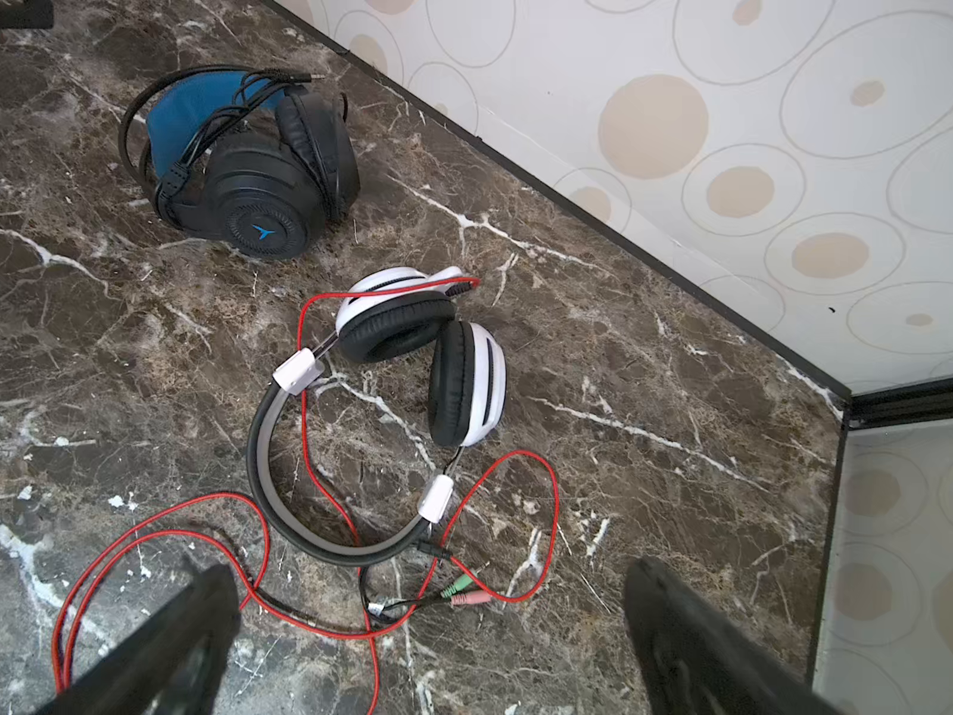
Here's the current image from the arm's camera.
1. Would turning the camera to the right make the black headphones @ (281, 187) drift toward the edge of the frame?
yes
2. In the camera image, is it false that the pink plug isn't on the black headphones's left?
no
